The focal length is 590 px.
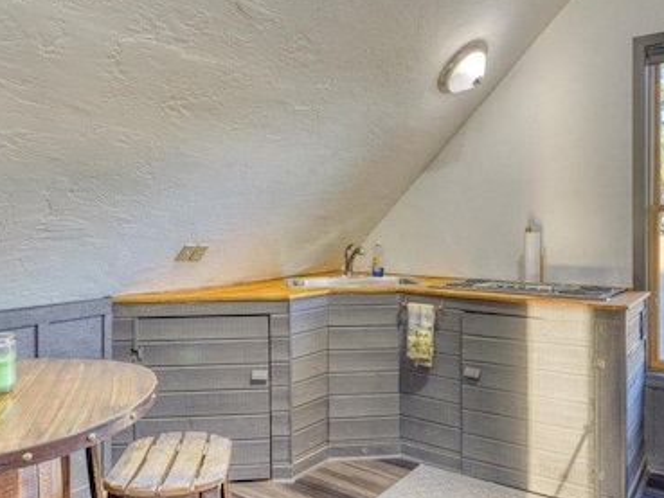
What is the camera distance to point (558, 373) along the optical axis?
271 cm

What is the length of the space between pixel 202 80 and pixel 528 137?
6.72ft

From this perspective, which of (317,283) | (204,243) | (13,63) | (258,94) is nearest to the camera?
(13,63)

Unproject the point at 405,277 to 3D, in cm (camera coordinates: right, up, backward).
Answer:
(46, -17, -367)

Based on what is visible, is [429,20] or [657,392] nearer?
[429,20]

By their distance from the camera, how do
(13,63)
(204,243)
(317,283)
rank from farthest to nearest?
(317,283) > (204,243) > (13,63)

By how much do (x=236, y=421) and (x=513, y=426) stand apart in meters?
1.32

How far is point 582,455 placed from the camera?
269 centimetres

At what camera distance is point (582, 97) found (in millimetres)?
3140

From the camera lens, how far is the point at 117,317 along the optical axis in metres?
2.82

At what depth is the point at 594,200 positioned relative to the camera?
3.14 metres

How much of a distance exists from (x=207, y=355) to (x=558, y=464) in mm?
1696

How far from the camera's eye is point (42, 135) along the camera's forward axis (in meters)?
1.83

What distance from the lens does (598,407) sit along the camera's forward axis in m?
2.63

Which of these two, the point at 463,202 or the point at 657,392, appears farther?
the point at 463,202

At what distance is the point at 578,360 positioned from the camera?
266 centimetres

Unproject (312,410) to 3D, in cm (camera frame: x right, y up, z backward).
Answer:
(-10, -82, -310)

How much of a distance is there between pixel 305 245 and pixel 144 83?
1.84 m

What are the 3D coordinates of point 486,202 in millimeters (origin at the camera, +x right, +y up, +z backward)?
(934, 288, -3515)

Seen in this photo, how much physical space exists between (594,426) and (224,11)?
2.30 meters

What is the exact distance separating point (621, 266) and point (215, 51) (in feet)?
7.72

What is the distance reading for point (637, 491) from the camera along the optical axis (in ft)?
9.15

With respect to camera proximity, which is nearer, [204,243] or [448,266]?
[204,243]
